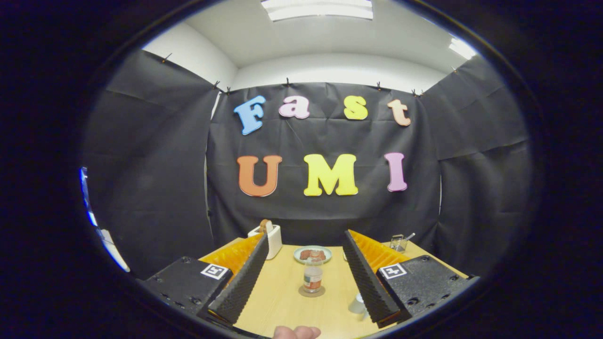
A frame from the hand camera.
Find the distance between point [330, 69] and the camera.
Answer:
1.20 metres
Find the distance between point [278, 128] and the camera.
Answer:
1.04 metres
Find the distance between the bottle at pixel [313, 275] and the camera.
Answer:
0.38 metres
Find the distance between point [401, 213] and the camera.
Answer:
0.89 metres
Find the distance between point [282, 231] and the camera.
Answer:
0.90 metres
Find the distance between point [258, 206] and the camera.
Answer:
0.94 metres
